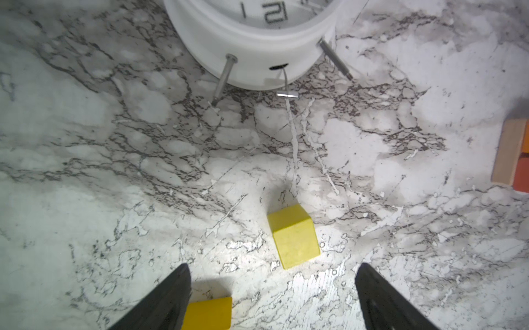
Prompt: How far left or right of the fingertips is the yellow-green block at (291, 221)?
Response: right: 1.5 centimeters

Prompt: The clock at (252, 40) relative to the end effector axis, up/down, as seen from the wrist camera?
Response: up: 9.9 centimeters

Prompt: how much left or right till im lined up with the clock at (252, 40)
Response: left: 0.8 centimeters

